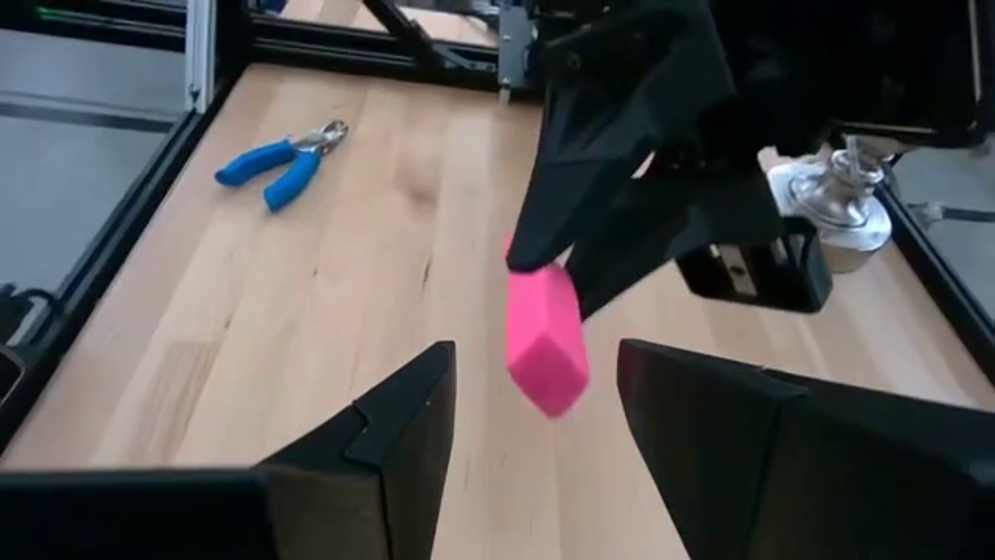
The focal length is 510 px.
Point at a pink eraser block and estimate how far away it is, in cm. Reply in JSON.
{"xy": [544, 344], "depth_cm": 11.2}
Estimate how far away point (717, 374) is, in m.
0.08
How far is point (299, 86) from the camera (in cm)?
55.7
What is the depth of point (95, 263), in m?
0.37
